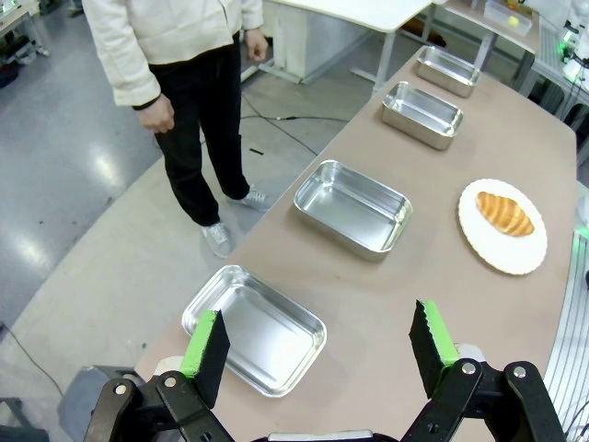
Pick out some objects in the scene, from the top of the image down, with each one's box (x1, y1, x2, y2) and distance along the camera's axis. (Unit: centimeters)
1. clear plastic container: [484, 0, 533, 36], 118.0 cm
2. rectangular metal tray: [417, 46, 480, 98], 86.0 cm
3. white table: [214, 55, 576, 441], 46.0 cm
4. rectangular metal tray: [383, 82, 464, 150], 74.0 cm
5. rectangular metal tray: [294, 160, 412, 261], 59.1 cm
6. white plate: [458, 179, 548, 274], 55.0 cm
7. croissant: [477, 192, 535, 237], 56.9 cm
8. rectangular metal tray: [182, 265, 327, 398], 47.7 cm

